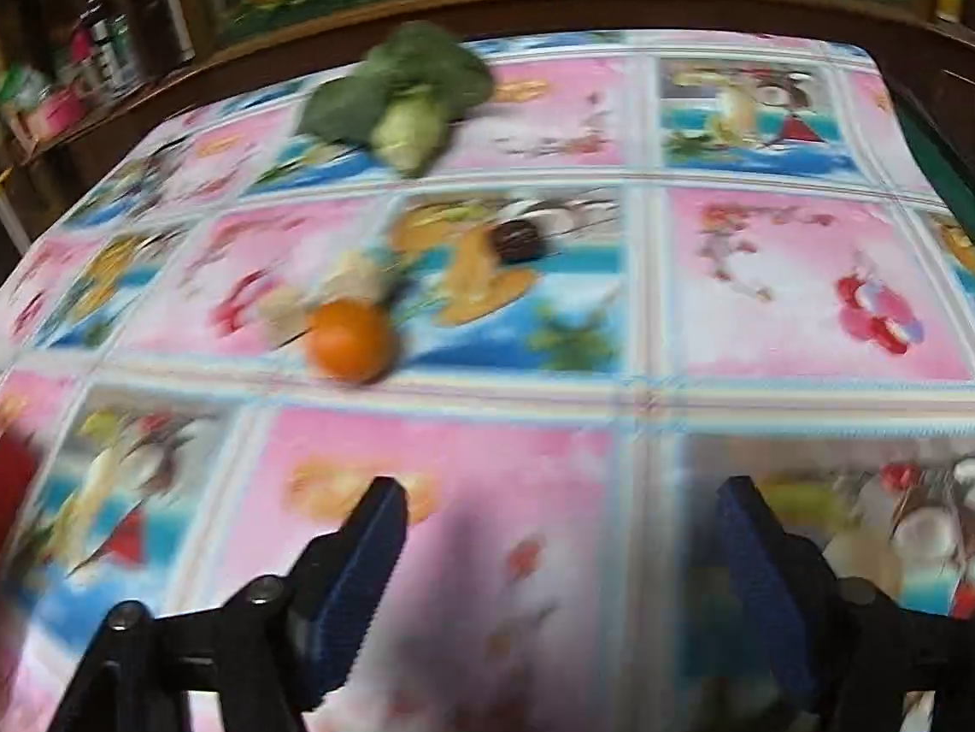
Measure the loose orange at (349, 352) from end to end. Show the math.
Physical span ≈ 2.9 cm
Endpoints: (343, 383), (360, 299)
Span in pixels = √((360 - 343)² + (383 - 299)²) = 86 px
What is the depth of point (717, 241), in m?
0.215
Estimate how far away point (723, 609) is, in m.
0.116
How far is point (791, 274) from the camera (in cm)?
19.7
